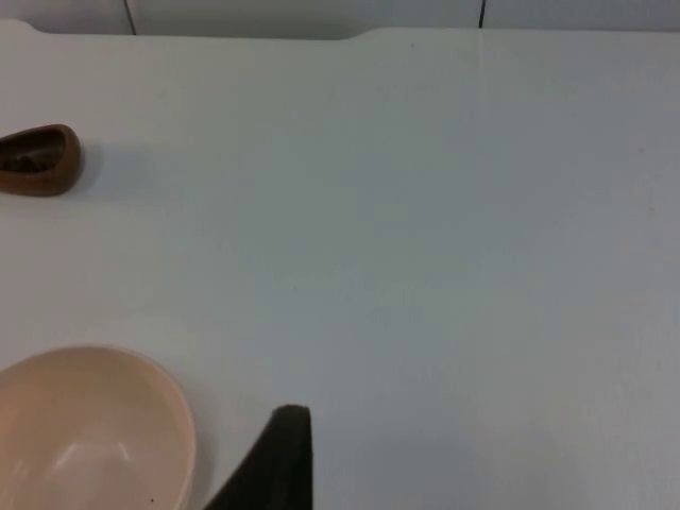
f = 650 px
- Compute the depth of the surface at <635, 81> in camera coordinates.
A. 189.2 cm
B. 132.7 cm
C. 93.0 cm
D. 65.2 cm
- D.
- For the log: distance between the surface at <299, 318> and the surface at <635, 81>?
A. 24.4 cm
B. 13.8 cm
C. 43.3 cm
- C.
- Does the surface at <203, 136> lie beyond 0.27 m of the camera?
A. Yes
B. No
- A.
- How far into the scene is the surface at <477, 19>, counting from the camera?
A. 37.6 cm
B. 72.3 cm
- B.
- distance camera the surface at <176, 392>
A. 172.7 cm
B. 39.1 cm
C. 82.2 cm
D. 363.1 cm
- B.
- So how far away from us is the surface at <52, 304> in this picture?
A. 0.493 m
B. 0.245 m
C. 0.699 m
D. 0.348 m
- A.
